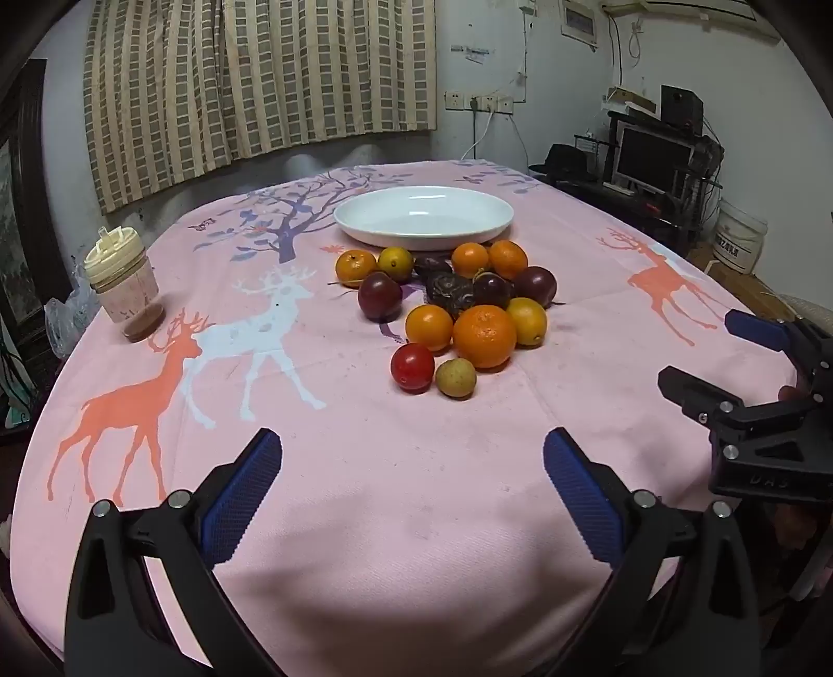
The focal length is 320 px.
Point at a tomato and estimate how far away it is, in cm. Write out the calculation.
Location: (412, 363)
Edges: (412, 343), (412, 391)
Apparent size = 391 − 343 = 48 px
Real size ≈ 3.1 cm
Distance = focal length × real size / apparent size = 320 × 3.1 / 48 = 20.7 cm
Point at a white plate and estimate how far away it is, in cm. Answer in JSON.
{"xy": [412, 217], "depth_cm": 47.4}
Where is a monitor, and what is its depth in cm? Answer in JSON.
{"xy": [649, 156], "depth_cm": 100.9}
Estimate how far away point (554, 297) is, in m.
0.298
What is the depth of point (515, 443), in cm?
17.6
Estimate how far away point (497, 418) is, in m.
0.191
